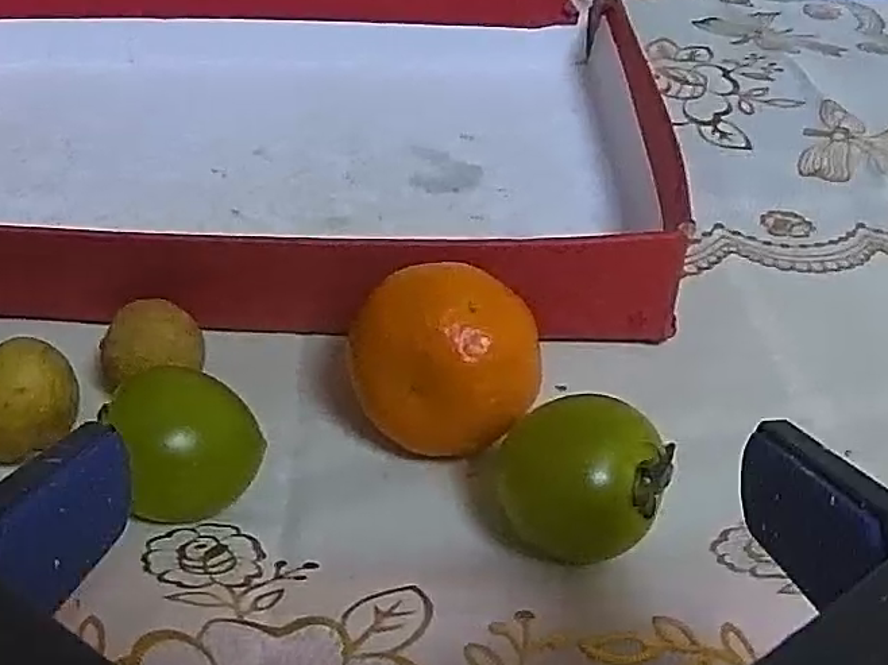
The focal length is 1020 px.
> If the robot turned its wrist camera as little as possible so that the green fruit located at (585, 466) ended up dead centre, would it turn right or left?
right
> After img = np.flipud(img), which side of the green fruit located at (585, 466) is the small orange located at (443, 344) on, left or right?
left
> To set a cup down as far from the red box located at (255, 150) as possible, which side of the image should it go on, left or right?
right
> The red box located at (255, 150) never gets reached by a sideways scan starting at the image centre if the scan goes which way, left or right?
right
